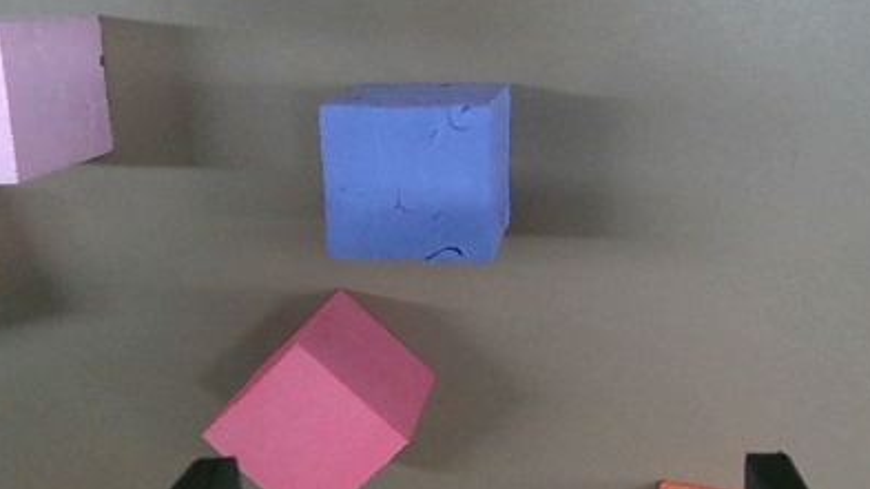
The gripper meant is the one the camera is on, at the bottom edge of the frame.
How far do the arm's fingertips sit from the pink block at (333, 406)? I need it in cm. 18.8cm
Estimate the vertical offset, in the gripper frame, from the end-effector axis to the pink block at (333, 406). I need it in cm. down: 5.7cm
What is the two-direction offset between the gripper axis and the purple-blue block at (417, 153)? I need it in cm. left: 3.6cm / up: 4.4cm
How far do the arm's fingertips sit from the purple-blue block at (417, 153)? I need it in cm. 16.1cm
